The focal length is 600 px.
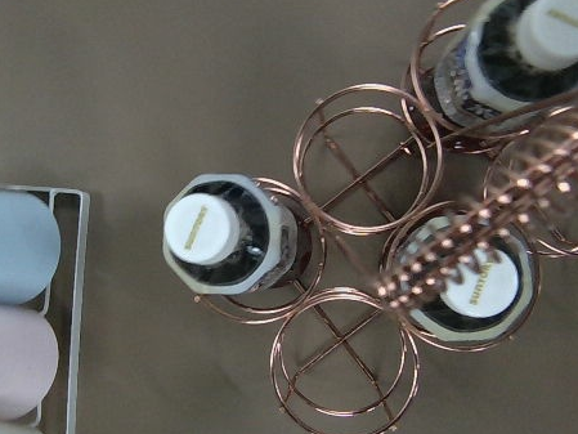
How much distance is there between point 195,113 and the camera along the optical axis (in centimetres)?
47.1

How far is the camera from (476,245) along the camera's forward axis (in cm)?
27.0

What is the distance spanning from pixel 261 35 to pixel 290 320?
22.2 centimetres

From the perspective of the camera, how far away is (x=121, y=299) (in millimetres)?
464

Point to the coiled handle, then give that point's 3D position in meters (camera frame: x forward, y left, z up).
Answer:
(520, 189), at (0.267, -0.101, 0.012)

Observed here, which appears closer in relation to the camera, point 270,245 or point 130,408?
point 270,245

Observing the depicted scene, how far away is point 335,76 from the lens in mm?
466

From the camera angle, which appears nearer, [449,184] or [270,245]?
[270,245]

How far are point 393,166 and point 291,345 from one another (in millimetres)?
156

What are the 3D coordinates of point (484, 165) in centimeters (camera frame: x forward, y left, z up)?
(45.4, -14.5, 3.8)

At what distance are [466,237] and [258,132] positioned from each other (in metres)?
0.23

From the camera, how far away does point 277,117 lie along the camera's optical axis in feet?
1.53

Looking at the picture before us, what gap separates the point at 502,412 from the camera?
1.443 feet

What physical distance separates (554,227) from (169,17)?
1.095 ft

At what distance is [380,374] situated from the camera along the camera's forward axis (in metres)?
0.45

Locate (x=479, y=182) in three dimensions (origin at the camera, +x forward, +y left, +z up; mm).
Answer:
(454, -142, 26)

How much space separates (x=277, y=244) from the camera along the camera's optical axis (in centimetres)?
32.3

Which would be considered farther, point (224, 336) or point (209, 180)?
point (224, 336)
